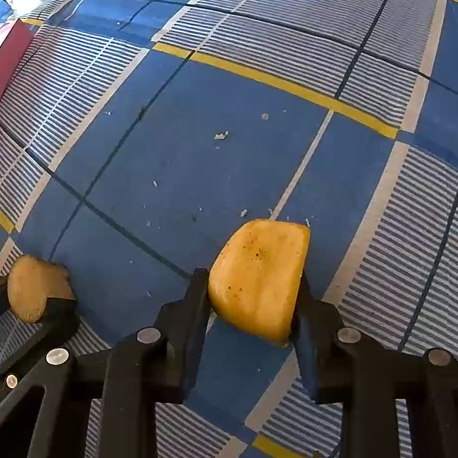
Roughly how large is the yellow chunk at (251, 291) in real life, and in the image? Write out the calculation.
Physical span ~ 3.9 cm
Edge pixels: (243, 330), (267, 220)
Apparent span = sqrt((267 - 243)**2 + (330 - 220)**2) = 113 px
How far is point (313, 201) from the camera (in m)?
0.134
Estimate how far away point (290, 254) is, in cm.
9.9
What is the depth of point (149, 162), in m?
0.154
